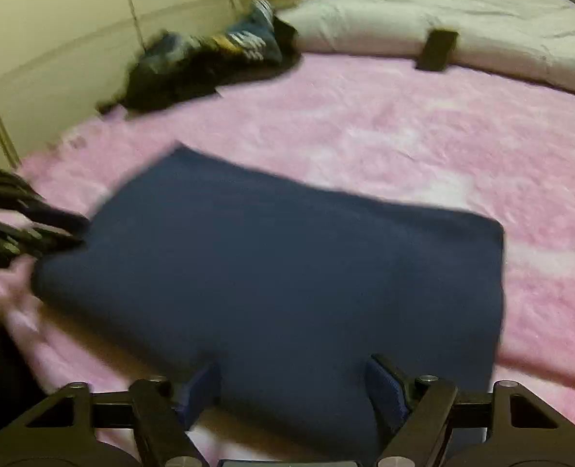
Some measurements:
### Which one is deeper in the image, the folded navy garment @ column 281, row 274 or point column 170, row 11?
point column 170, row 11

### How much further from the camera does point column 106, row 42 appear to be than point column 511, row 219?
43.4 in

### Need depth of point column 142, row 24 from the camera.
58.8 in

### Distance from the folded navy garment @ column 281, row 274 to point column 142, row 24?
73.0 in

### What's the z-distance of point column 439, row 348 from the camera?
5.7 in

